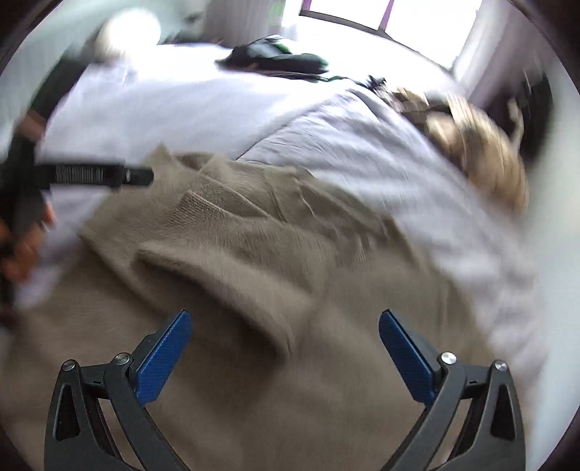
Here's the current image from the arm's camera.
Operator: In this picture, how far from the camera is pixel (x=120, y=352) (millimetres)? No need to be exact.
Robot: I'd estimate 114 millimeters.
Operator: what is distance between pixel (x=338, y=78) and pixel (x=198, y=209)
(in millimetres) No need to be exact.
Robot: About 727 millimeters, straight-line.
Operator: Looking at this photo, is pixel (x=338, y=78) or pixel (x=382, y=252) farther from where the picture was taken?
Robot: Pixel (x=338, y=78) is more distant.
